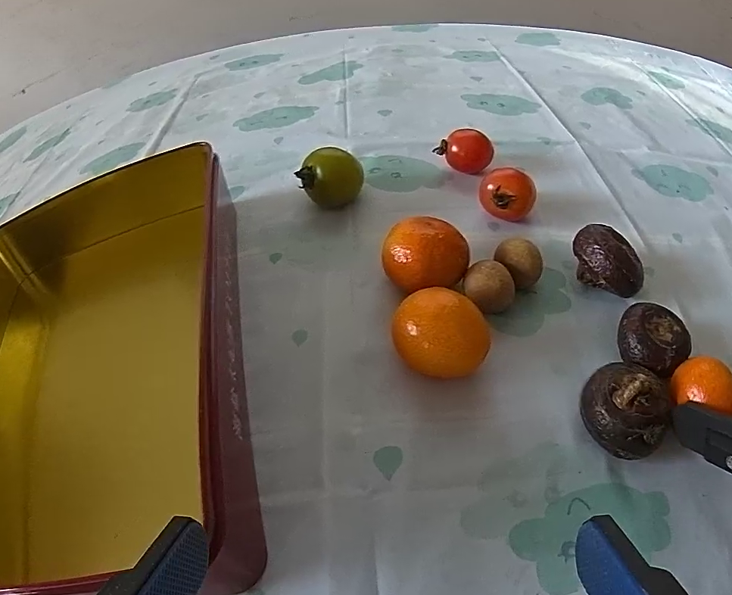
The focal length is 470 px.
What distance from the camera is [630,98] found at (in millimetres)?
388

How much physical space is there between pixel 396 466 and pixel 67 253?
26.8cm

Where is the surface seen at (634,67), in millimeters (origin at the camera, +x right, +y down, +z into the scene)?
(314, -300, 454)

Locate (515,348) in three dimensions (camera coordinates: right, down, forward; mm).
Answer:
(67, 22, 201)

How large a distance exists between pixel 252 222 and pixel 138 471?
16.0cm

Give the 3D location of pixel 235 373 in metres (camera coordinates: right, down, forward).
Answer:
(-0.054, 0.030, 0.184)

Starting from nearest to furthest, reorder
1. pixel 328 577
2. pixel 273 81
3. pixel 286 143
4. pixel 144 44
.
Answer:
pixel 328 577, pixel 286 143, pixel 273 81, pixel 144 44

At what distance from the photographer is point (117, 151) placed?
387mm

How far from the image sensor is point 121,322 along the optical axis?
0.236 metres

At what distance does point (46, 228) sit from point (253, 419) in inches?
8.34

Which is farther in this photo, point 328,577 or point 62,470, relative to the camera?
point 62,470

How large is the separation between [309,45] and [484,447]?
1.681ft

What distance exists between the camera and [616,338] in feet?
0.656

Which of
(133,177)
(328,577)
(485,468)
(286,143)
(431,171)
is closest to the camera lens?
(328,577)

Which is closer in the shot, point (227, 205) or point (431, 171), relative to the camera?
point (227, 205)

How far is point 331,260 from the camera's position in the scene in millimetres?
247

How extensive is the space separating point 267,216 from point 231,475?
0.584ft

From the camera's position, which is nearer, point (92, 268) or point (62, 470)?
point (62, 470)

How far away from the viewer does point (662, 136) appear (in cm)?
33.6

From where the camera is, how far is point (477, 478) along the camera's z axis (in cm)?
16.3

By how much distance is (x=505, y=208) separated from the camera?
244 mm

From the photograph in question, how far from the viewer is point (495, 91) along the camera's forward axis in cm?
38.5

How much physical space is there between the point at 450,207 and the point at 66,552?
0.270 meters
